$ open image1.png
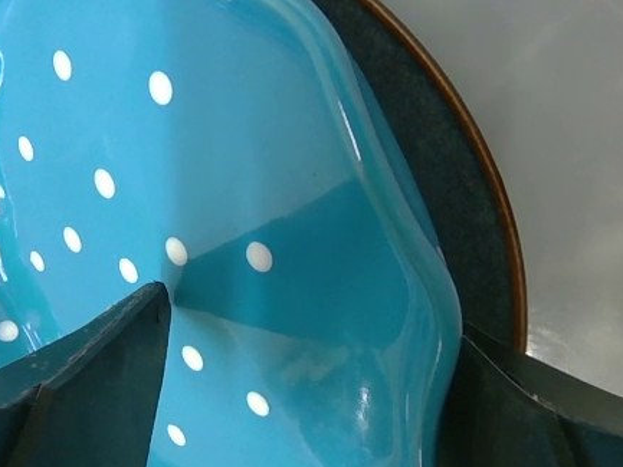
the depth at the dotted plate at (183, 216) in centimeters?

14.2 centimeters.

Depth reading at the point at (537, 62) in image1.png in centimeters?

13.8 centimeters.

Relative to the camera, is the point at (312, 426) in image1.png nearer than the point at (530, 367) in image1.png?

No.

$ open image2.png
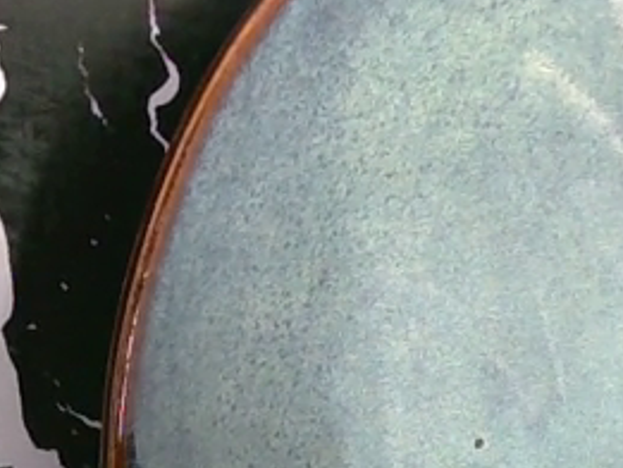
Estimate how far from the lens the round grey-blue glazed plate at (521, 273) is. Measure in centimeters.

19.2 centimeters.

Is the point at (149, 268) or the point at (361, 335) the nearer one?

The point at (149, 268).

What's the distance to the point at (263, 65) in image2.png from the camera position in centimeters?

13.9 centimeters.

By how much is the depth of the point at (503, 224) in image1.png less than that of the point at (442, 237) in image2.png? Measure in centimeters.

5.1 centimeters.

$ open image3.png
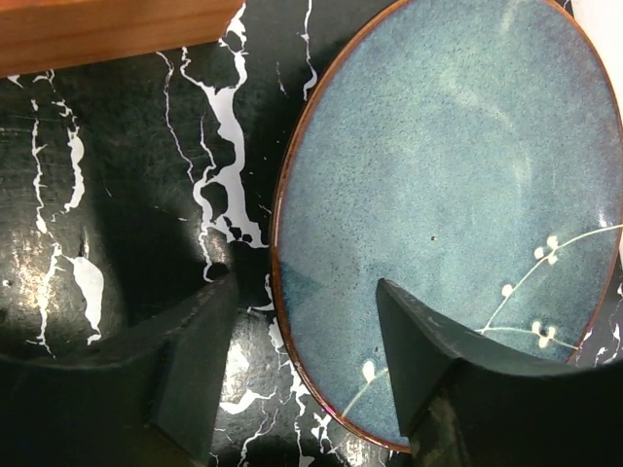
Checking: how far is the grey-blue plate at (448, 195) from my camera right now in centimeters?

18.2 centimeters.

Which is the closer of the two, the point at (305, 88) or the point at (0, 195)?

The point at (0, 195).

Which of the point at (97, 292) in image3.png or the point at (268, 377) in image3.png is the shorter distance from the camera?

The point at (97, 292) in image3.png.

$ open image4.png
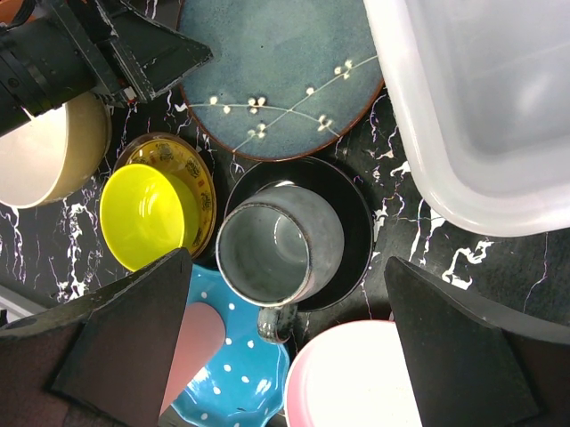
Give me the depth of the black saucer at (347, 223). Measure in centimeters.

30.4 centimeters.

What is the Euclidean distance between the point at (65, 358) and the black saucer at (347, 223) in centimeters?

25.5 centimeters.

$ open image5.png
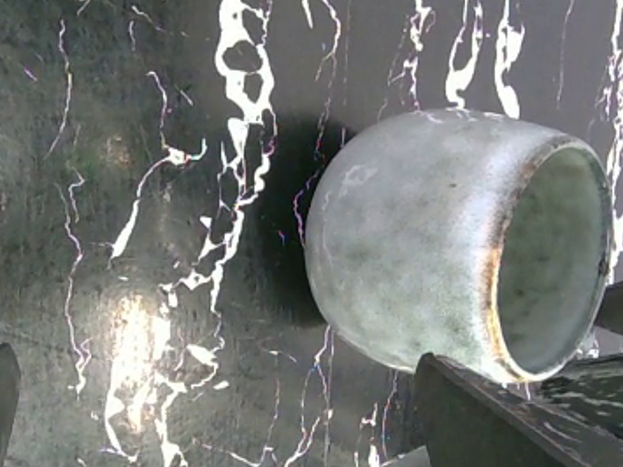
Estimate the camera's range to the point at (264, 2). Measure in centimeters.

24.3 centimeters.

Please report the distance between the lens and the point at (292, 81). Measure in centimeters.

25.7 centimeters.

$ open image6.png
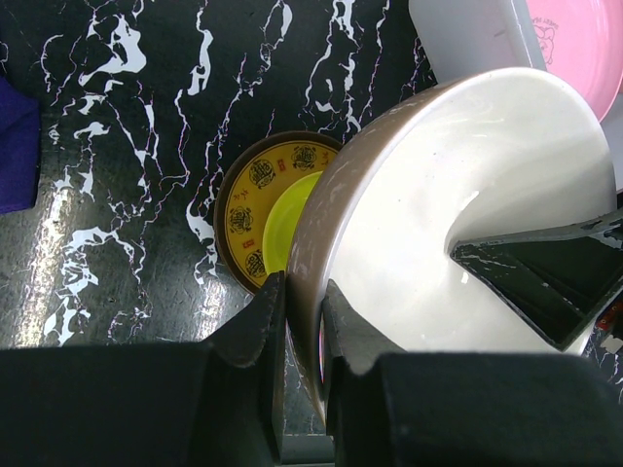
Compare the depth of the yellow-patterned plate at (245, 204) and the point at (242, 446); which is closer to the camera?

The point at (242, 446).

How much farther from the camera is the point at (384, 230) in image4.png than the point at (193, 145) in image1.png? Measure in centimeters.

17.7 centimeters.

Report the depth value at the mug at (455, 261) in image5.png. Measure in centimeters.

20.6 centimeters.

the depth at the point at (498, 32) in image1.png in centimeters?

13.9 centimeters.

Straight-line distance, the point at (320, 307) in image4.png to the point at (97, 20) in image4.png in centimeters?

29.0 centimeters.

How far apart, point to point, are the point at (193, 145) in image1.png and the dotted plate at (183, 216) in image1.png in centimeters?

1.9 centimeters.

